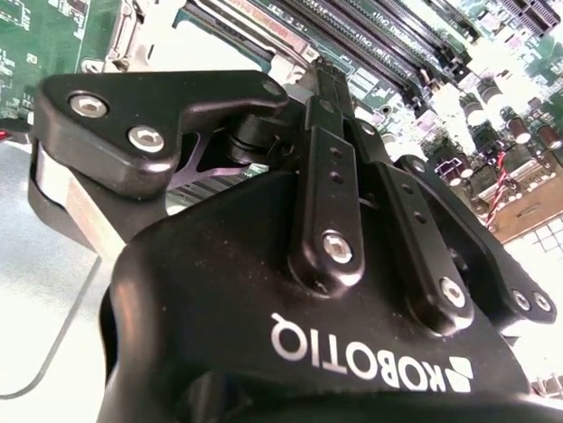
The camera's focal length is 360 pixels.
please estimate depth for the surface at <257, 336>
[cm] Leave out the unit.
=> 5.3
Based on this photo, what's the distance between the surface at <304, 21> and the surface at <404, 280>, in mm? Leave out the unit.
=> 115
